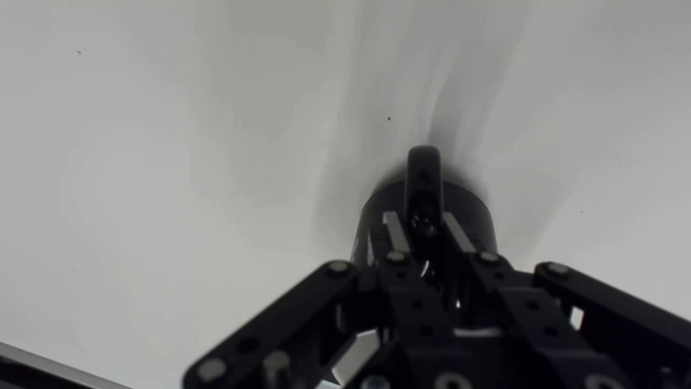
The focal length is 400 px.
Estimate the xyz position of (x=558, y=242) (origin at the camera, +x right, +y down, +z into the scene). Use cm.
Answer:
(13.6, 3.0, 25.2)

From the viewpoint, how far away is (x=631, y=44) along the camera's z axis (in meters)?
0.194

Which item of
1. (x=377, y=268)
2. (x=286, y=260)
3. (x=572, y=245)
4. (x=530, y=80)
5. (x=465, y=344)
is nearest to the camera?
(x=465, y=344)

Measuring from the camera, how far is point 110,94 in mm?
269

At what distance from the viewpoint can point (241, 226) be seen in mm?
303

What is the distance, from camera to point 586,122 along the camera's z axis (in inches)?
8.47

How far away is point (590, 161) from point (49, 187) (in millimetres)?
393

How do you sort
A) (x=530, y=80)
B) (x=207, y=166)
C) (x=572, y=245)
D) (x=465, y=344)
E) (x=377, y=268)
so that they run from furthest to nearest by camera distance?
(x=207, y=166) → (x=572, y=245) → (x=530, y=80) → (x=377, y=268) → (x=465, y=344)

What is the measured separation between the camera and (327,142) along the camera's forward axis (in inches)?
10.00

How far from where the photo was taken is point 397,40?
0.709ft

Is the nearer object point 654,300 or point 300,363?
point 300,363

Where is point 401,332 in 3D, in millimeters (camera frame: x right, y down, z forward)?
(13, 31, 90)

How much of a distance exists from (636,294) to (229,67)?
0.975 ft

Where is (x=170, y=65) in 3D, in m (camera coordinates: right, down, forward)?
(-0.110, -0.082, 0.250)

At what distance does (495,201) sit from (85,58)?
280 mm

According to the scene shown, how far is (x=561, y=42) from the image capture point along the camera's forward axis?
201 millimetres

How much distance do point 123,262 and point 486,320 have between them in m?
0.337

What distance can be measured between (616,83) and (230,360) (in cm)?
22.2

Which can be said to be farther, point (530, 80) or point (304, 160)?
point (304, 160)

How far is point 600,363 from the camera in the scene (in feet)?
0.253

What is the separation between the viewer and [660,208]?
0.749 ft

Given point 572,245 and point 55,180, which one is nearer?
point 572,245

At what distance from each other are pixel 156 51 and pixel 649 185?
30.2cm
